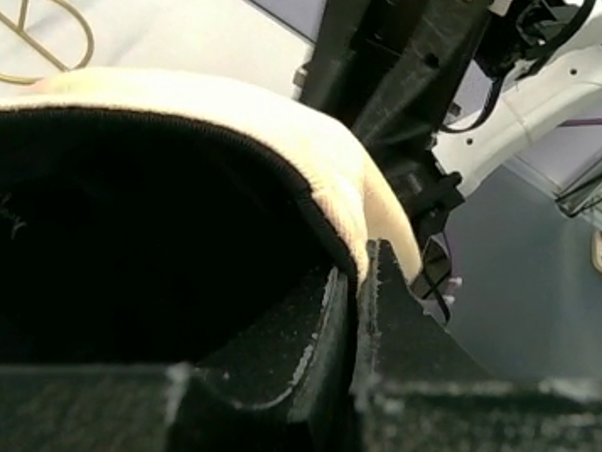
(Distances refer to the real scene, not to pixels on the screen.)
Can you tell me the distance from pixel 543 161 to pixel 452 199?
38.9 centimetres

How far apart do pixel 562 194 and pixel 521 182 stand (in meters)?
0.068

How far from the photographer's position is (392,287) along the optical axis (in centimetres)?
11.0

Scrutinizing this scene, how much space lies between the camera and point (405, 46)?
291mm

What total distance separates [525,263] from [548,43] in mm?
501

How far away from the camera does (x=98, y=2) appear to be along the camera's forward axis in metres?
0.785

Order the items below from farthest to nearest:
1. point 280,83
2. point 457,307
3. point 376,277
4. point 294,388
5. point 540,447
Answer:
point 280,83 > point 457,307 > point 376,277 > point 294,388 > point 540,447

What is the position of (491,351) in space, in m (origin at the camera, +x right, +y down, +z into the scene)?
(0.217, 0.143, 0.745)

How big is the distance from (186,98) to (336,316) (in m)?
0.049

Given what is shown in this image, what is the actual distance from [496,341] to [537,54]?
1.449 ft

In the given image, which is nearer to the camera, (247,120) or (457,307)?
(247,120)

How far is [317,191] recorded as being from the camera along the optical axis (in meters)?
0.116

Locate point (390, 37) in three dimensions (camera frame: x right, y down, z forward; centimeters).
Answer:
(4.0, -8.5, 29.3)

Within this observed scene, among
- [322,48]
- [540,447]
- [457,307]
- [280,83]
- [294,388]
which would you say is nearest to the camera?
[540,447]

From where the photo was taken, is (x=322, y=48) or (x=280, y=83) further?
(x=280, y=83)

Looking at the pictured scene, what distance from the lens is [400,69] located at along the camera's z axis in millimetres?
277

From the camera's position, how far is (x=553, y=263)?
0.870m

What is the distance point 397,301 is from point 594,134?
2.904 feet

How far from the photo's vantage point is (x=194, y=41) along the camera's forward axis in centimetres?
81.7

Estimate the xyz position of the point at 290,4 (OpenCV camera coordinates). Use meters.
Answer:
(-0.015, -0.322, 0.951)

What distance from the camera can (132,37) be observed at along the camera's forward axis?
0.778 meters

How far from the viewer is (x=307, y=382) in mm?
74

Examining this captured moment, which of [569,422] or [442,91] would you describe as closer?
[569,422]
